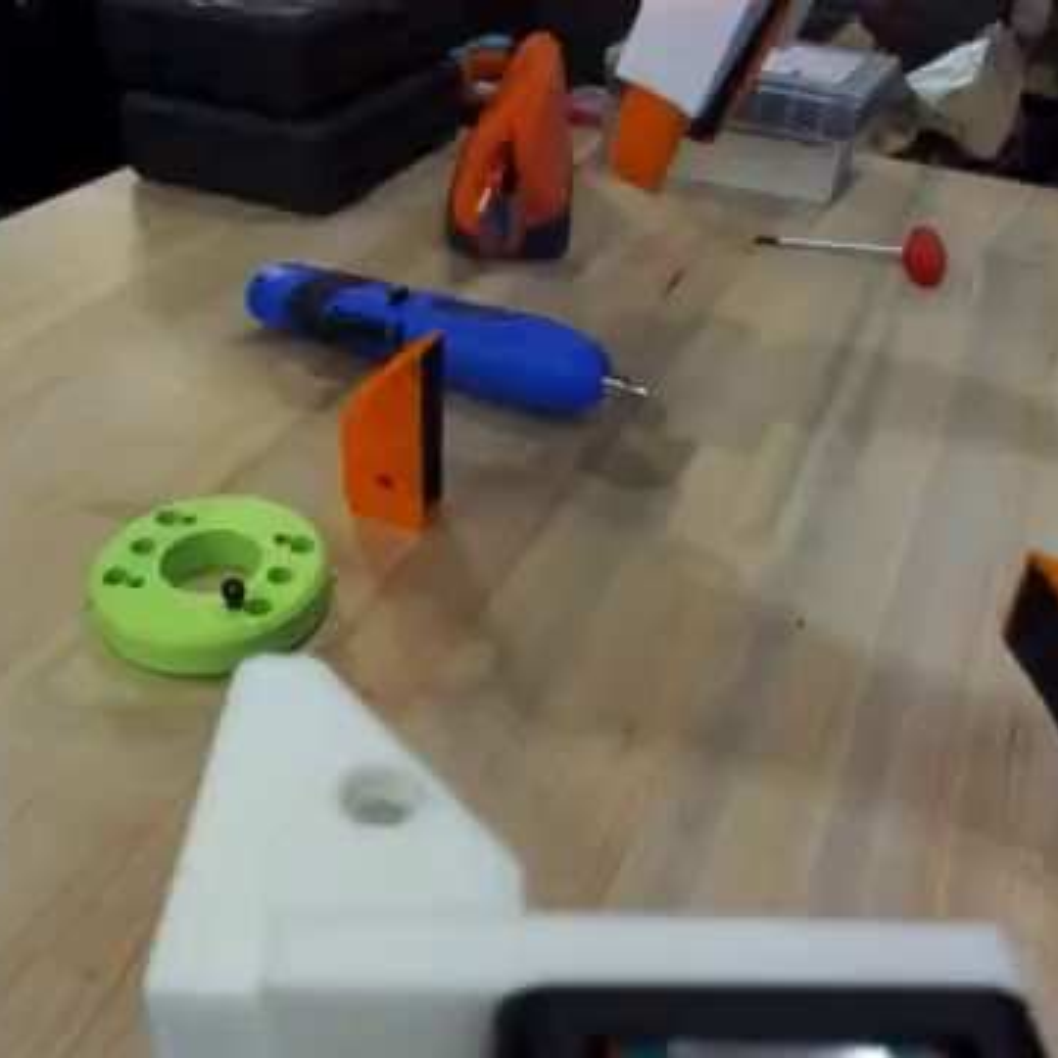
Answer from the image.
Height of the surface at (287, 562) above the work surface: 0.8 inches
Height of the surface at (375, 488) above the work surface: 0.7 inches
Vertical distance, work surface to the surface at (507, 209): 1.6 inches
